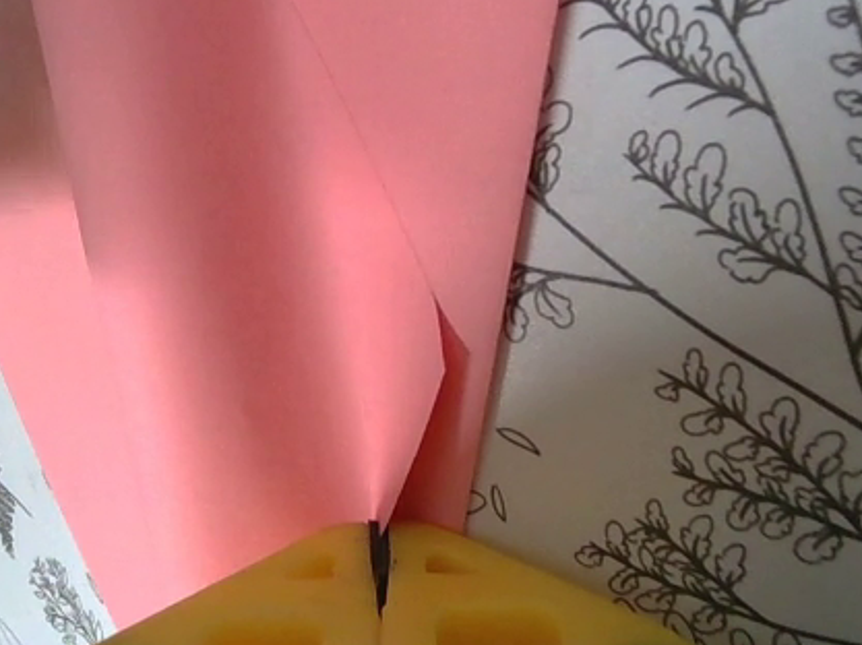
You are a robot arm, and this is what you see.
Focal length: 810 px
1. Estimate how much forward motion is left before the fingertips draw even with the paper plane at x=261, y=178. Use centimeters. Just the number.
1.7
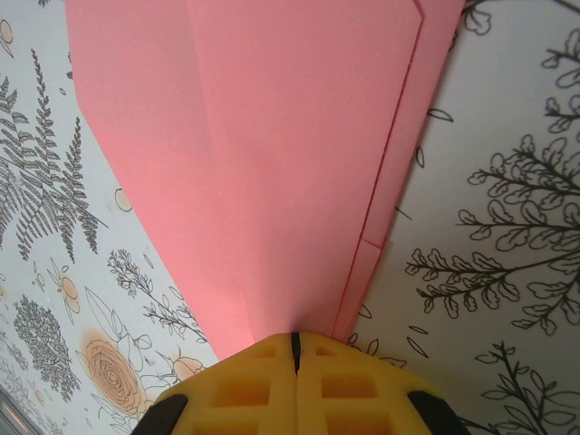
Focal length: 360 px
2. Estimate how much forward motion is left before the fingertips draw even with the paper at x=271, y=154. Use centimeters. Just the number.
0.8
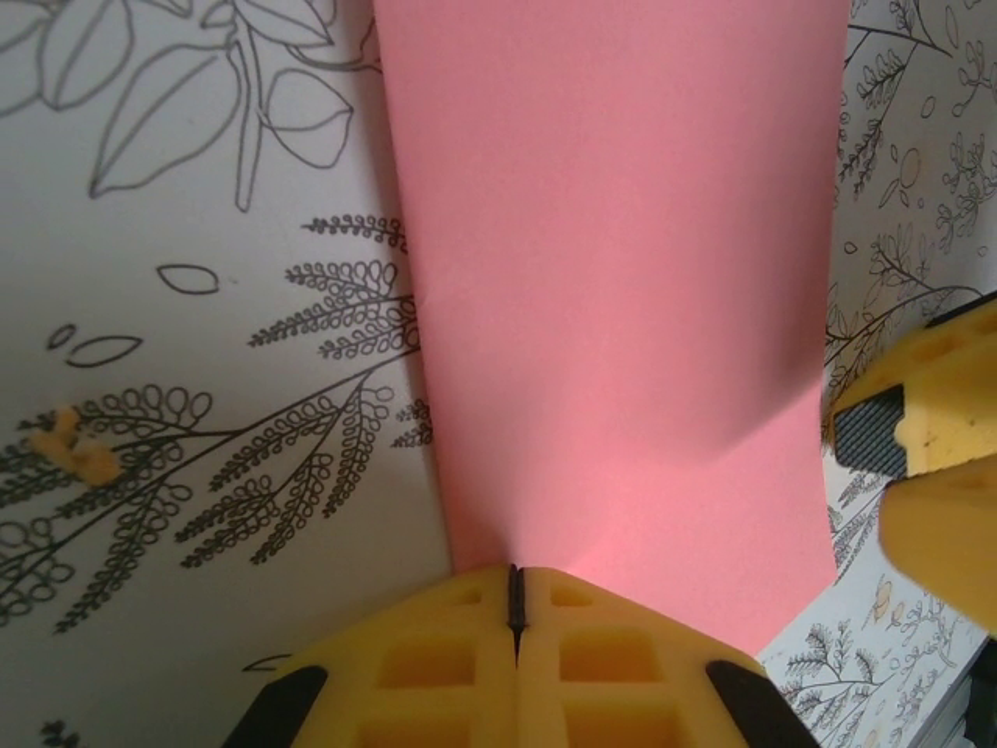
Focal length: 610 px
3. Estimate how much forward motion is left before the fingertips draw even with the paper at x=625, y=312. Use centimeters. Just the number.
1.9
